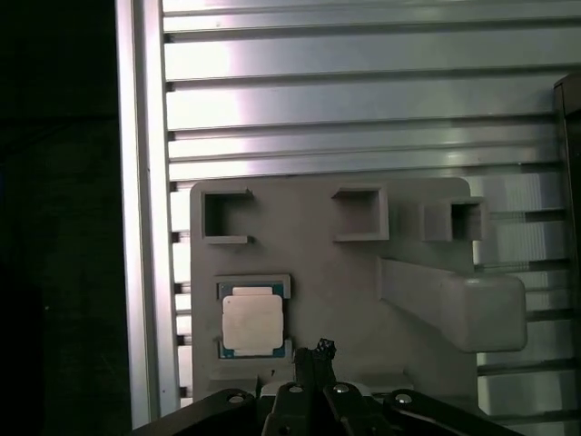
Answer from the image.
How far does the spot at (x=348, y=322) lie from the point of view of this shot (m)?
0.275 m
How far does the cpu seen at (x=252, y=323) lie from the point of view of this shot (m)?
0.258 m
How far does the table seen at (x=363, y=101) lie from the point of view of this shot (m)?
0.288 m
